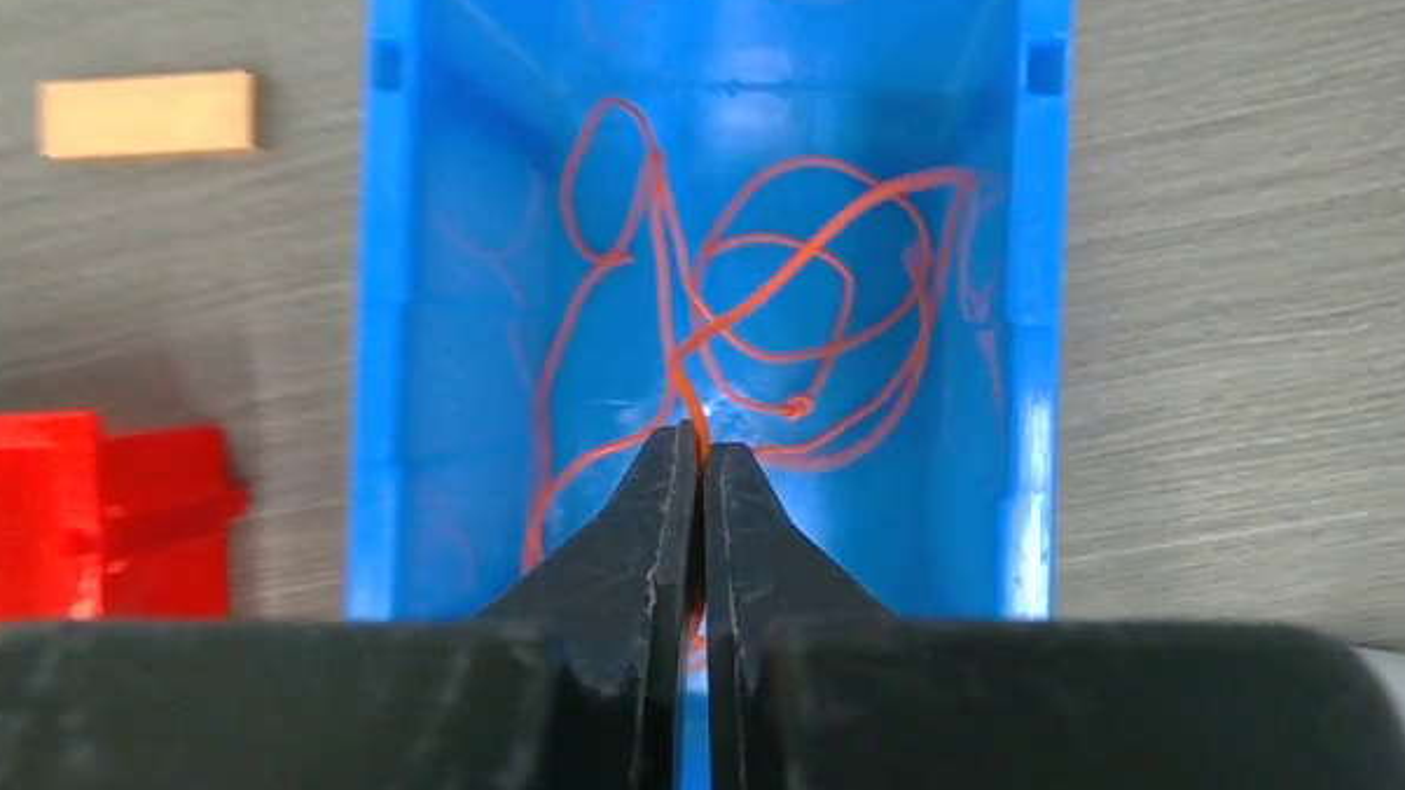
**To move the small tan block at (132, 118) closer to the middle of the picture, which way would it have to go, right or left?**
Right

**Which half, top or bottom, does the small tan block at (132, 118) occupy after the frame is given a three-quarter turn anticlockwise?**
Top

